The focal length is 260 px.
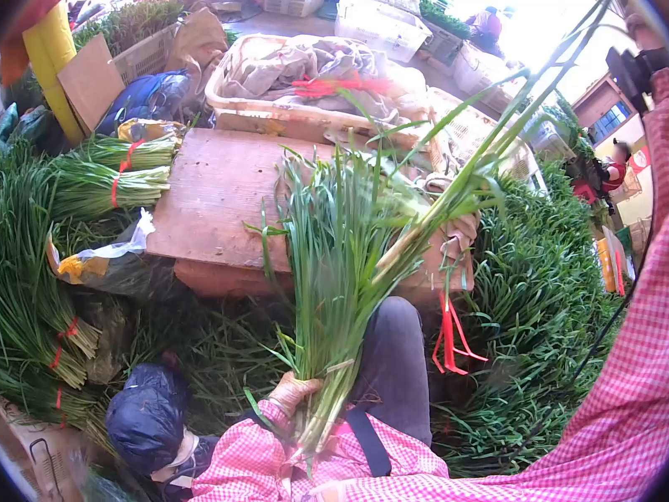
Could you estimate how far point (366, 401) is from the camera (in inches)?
14.60

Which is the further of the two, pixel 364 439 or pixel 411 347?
pixel 411 347

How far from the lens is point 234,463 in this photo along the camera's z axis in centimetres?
24.0

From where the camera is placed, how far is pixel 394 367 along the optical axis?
383 millimetres

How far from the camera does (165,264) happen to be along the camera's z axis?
0.523 metres

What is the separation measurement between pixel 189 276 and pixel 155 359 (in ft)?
1.086

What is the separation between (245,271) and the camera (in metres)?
0.453

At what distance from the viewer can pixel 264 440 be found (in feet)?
0.918

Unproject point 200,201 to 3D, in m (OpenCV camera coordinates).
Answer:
(-0.270, -0.099, 0.462)

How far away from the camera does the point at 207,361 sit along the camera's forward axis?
49.6 cm

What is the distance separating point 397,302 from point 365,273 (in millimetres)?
92

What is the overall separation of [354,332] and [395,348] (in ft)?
0.243

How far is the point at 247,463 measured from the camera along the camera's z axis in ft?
0.816

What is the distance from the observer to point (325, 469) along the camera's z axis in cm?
27.9

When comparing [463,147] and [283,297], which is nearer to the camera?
[283,297]

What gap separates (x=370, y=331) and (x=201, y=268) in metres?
0.330

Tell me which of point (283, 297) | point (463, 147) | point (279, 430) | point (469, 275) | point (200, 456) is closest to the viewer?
point (200, 456)

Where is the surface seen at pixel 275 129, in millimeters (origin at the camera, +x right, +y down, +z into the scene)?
(-151, -309, 593)

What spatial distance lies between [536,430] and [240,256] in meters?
0.781

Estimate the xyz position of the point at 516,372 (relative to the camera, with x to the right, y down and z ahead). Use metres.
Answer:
(0.472, 0.314, 0.486)

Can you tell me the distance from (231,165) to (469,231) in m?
0.599

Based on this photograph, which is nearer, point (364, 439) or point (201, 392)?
point (364, 439)

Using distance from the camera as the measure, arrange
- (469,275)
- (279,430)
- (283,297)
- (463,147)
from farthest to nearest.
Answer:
(463,147) > (469,275) > (283,297) > (279,430)
